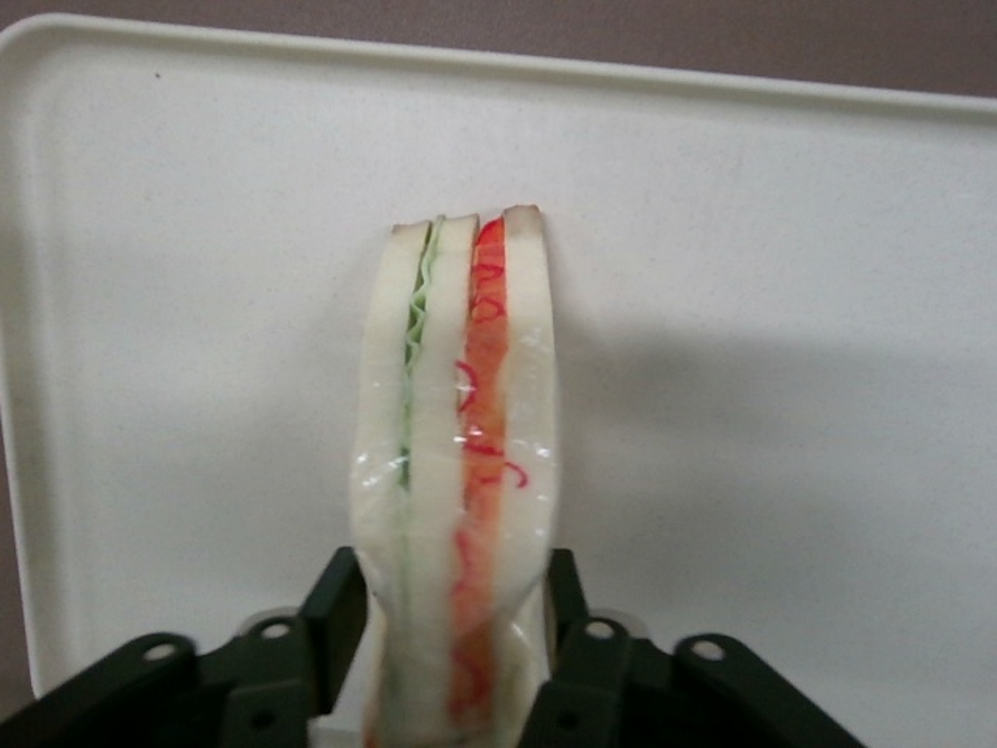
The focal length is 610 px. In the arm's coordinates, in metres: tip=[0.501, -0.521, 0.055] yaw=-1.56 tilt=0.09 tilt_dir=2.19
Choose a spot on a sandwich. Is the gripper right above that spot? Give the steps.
Sandwich: pixel (468, 452)
Spot straight below the gripper: (457, 575)
Error right in the image ≈ 0.005 m
Error up in the image ≈ 0.041 m
Image right, in the arm's axes = (cos(yaw), sin(yaw)) = (cos(-1.56), sin(-1.56)) = (0.011, -1.000)
Image up, in the arm's axes = (-sin(yaw), cos(yaw)) = (1.000, 0.011)
Move = error right * image right + error up * image up = 0.005 * (0.011, -1.000) + 0.041 * (1.000, 0.011) = (0.041, -0.005) m
New position = tip + move = (0.501, -0.521) + (0.041, -0.005) = (0.542, -0.526) m
Distance to move = sqrt(0.041^2 + (-0.005)^2) = 0.041 m
Lined up (within 0.02 m)? 0.041 >= 0.02, so no
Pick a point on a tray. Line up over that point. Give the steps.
Tray: pixel (778, 312)
Spot straight below the gripper: (457, 575)
Error right in the image ≈ 0.097 m
Error up in the image ≈ 0.066 m
Image right, in the arm's axes = (cos(yaw), sin(yaw)) = (cos(-1.56), sin(-1.56)) = (0.011, -1.000)
Image up, in the arm's axes = (-sin(yaw), cos(yaw)) = (1.000, 0.011)
Move = error right * image right + error up * image up = 0.097 * (0.011, -1.000) + 0.066 * (1.000, 0.011) = (0.067, -0.096) m
New position = tip + move = (0.501, -0.521) + (0.067, -0.096) = (0.568, -0.617) m
Distance to move = sqrt(0.067^2 + (-0.096)^2) = 0.117 m
Lined up to begin with (within 0.02 m)? 0.117 >= 0.02, so no
